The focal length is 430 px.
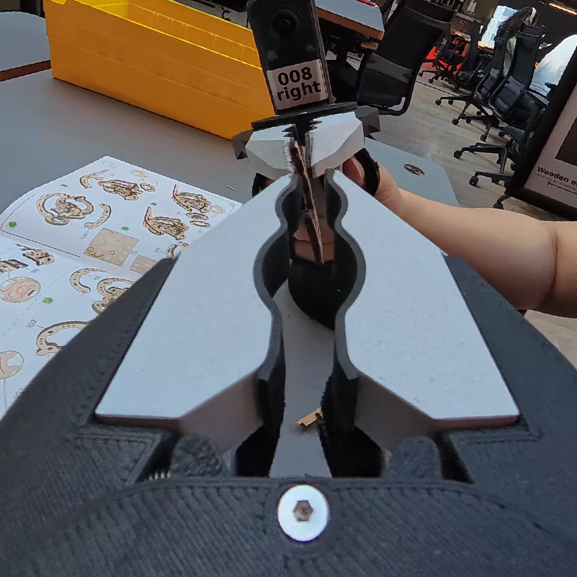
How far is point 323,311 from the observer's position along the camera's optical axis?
329 mm

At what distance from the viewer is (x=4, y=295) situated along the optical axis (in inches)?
10.02

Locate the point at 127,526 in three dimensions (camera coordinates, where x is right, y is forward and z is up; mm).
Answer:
(-18, 56, -26)

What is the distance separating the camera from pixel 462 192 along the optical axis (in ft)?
8.920

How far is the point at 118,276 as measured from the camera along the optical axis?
296 millimetres

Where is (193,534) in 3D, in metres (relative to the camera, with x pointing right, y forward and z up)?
(-0.010, 0.055, -0.026)

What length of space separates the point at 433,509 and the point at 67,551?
4.1 cm

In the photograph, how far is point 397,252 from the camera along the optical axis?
0.311 feet

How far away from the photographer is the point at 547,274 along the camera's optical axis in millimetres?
395

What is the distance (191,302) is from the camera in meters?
0.088

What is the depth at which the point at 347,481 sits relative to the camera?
0.191 ft

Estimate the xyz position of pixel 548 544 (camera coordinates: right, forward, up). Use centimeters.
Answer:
(2.9, 5.2, -2.7)

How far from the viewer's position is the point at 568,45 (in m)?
2.397
